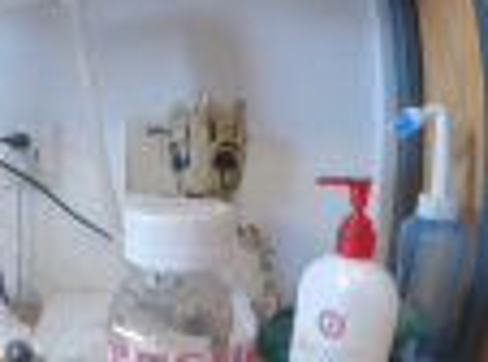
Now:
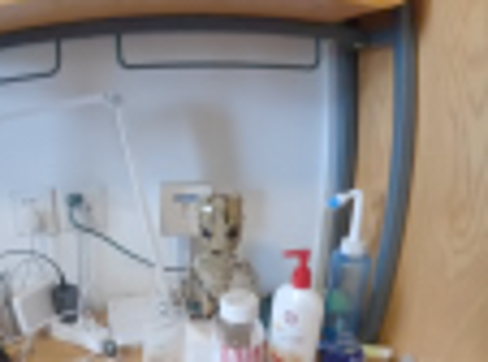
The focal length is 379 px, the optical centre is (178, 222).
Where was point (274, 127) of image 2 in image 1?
[304, 49]
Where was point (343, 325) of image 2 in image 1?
[417, 350]
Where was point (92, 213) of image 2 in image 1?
[41, 162]
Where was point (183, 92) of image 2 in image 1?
[174, 0]
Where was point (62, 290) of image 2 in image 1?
out of view
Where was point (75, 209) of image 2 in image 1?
[15, 151]
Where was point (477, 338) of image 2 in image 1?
out of view
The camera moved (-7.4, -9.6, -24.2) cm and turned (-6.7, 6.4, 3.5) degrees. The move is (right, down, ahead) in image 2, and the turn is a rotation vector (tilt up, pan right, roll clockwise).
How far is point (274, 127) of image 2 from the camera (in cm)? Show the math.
Same point in image 1: (304, 49)
Lens distortion: too large to triangulate
Depth by eye ≈ 63.4 cm
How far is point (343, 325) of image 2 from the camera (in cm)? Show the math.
Same point in image 1: (417, 350)
Lens distortion: too large to triangulate
Depth by eye ≈ 56.4 cm
